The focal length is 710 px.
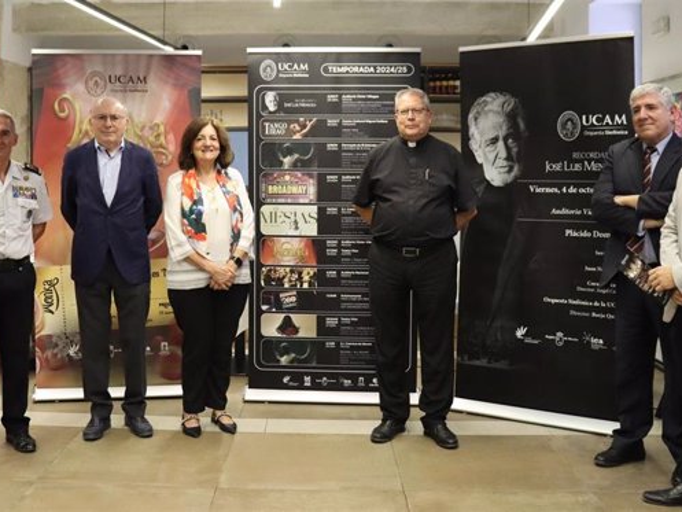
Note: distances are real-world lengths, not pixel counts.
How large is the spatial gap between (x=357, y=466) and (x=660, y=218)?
179cm

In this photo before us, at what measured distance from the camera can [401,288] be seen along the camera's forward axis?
376cm

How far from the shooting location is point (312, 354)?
4.54 m

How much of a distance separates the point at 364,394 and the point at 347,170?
1410mm

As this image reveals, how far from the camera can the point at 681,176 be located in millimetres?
2989

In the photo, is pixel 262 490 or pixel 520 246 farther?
pixel 520 246

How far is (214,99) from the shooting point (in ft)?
27.5

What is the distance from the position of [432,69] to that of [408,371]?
16.3 ft

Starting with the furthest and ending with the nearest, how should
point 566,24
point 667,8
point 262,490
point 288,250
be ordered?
1. point 566,24
2. point 667,8
3. point 288,250
4. point 262,490

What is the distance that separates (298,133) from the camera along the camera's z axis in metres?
4.42

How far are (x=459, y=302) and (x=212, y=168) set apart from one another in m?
1.64

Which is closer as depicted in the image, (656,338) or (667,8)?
(656,338)

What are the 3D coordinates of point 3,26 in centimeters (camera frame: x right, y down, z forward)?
(-312, -212, 646)

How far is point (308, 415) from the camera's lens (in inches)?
169

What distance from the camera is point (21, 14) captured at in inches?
284

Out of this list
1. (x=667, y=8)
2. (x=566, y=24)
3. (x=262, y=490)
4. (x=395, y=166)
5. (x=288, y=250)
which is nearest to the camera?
(x=262, y=490)

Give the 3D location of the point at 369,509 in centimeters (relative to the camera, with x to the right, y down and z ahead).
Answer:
(12, 104, 293)

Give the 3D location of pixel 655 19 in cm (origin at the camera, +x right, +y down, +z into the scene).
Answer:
(244, -183, 566)

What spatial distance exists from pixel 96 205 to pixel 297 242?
4.28ft

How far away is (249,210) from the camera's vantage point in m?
3.89

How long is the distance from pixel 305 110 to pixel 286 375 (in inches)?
66.2

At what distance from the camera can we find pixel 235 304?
3.81 metres
